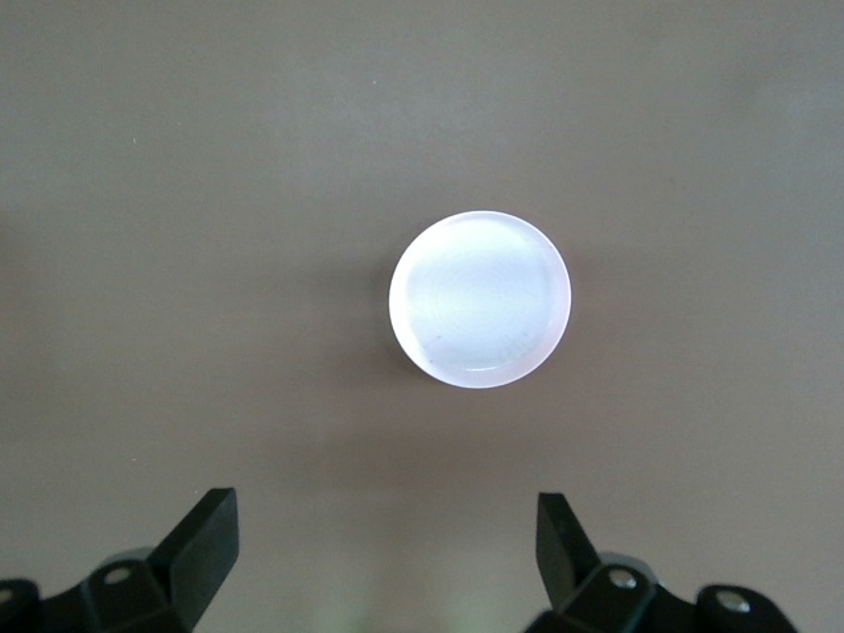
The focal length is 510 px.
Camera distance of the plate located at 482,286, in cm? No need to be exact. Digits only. 53
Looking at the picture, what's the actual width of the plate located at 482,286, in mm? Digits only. 184
